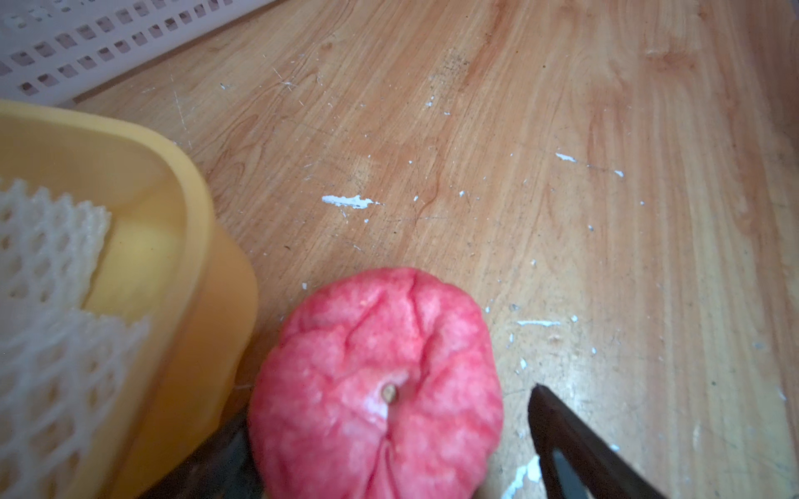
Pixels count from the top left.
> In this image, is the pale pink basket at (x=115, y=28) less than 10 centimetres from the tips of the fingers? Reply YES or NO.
NO
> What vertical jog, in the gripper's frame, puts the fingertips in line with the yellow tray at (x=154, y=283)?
up: 1.2 centimetres
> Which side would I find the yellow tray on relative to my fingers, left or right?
left
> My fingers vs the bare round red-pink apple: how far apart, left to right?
left: 0.7 centimetres
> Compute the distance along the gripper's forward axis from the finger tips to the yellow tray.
4.6 centimetres
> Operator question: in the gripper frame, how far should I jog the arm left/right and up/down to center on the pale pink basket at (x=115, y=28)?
left: 17.2 centimetres, up: 11.9 centimetres
